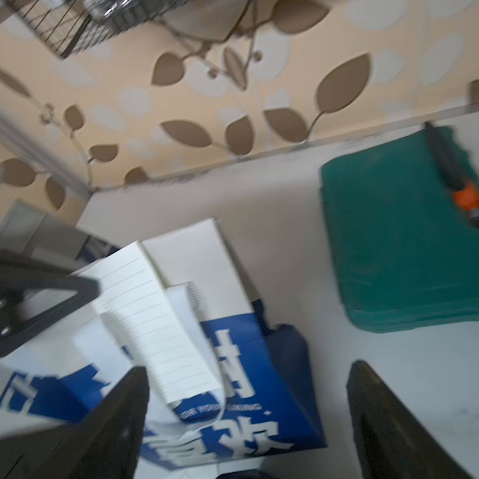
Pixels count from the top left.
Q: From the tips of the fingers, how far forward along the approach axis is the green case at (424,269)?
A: 18.8 cm
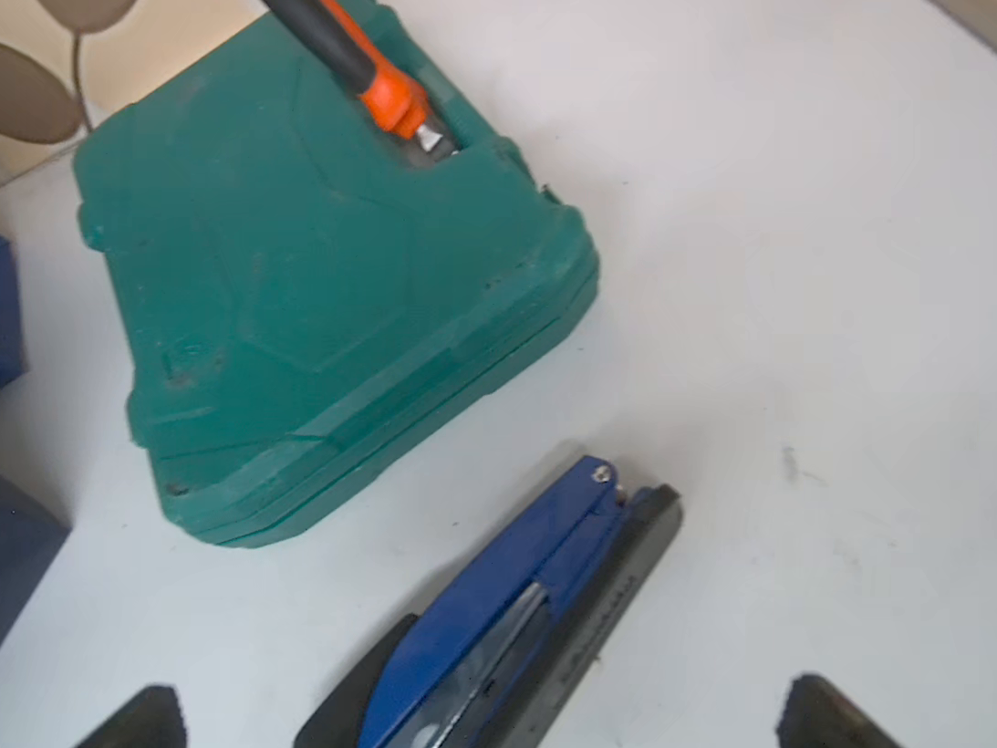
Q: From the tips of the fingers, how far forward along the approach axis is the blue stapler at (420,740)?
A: 6.1 cm
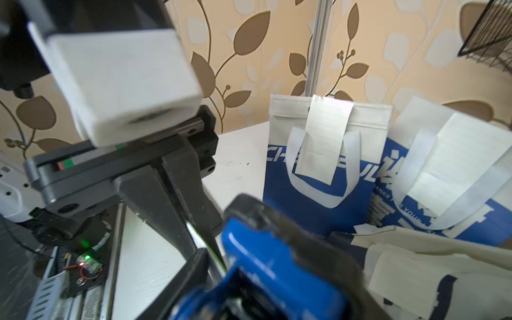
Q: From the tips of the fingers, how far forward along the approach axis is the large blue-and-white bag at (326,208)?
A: 21.0 cm
